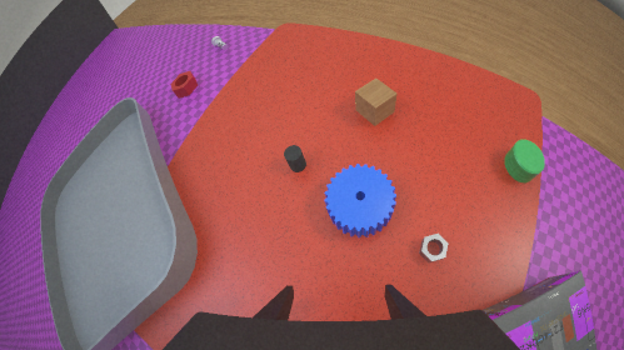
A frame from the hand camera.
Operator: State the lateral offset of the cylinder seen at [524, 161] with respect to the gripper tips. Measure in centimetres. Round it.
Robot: Right by 16 cm
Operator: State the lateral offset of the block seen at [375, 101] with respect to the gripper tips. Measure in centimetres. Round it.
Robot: Right by 3 cm
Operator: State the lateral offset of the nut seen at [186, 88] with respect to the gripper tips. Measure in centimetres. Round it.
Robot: Left by 19 cm
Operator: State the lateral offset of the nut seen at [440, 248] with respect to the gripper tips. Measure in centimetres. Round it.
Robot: Right by 8 cm
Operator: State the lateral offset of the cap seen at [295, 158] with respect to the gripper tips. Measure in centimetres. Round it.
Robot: Left by 3 cm
